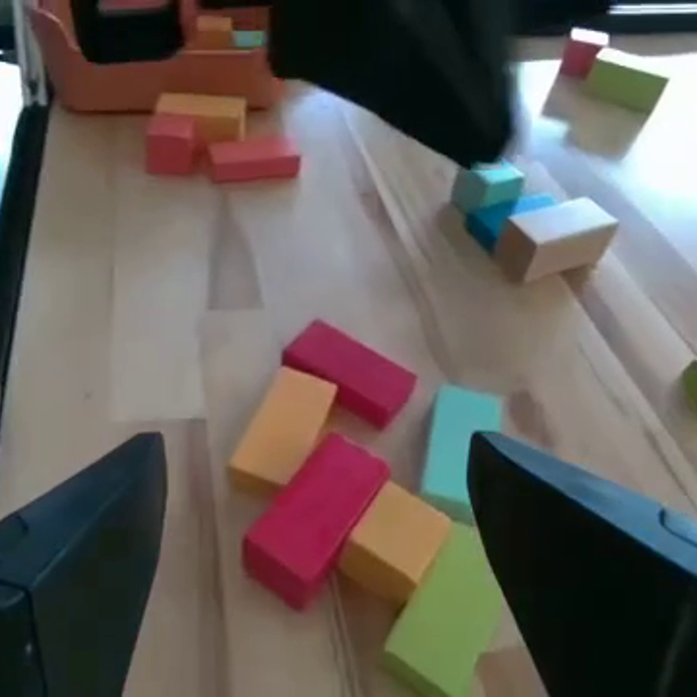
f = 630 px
To crop away whatever lies beyond the smaller red bar at [299, 533], on the side opposite the green block at [444, 628], which edge of the image would you trim, right or left?

left

To slide the orange block at [281, 434] toward the green block at [444, 628], which way do I push it, right or left, from the camera's view?

right

